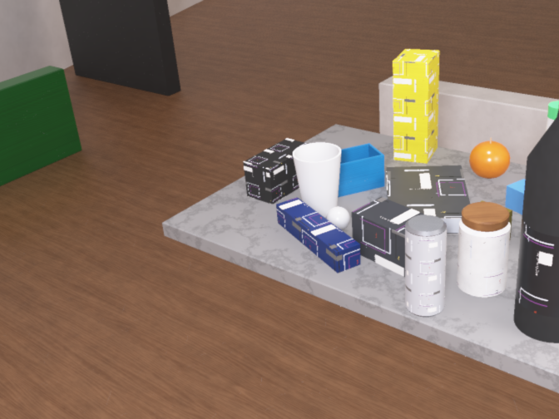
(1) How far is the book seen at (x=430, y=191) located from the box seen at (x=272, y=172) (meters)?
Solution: roughly 0.28 meters
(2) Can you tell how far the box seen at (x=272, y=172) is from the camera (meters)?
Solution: roughly 1.30 meters
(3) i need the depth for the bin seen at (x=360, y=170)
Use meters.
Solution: roughly 1.31 meters
